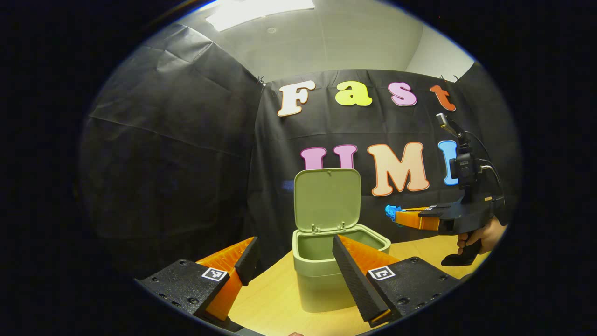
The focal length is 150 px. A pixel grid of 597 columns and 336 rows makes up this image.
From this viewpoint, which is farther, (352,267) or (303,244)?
(303,244)

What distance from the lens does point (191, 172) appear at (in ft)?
1.593

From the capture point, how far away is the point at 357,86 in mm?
798

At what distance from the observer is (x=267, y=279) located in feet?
1.381

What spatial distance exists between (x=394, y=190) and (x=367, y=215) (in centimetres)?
20.9

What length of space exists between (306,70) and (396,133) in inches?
37.73

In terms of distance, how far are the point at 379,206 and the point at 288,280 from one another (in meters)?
0.587

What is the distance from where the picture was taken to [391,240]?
24.72 inches

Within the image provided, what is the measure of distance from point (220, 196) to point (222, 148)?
266 mm

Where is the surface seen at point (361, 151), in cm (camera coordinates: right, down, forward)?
(33.4, -11.4, 73.6)

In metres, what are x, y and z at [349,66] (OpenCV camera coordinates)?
(0.432, -1.005, 0.913)

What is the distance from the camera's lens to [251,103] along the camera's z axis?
2.950 ft

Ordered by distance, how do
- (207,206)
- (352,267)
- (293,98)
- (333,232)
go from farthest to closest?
(293,98), (207,206), (333,232), (352,267)

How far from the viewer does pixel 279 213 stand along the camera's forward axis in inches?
34.22

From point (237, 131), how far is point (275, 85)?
596 mm

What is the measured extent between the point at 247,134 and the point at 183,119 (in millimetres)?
481

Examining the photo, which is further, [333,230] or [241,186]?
[241,186]

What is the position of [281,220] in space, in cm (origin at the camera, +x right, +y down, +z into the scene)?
(-10.2, 35.1, 86.2)

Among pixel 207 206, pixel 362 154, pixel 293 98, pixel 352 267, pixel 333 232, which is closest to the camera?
pixel 352 267

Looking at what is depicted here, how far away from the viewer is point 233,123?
74.5 centimetres

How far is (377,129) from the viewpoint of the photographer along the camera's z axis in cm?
72.4

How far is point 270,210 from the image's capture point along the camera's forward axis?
2.920 feet

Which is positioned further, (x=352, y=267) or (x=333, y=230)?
(x=333, y=230)
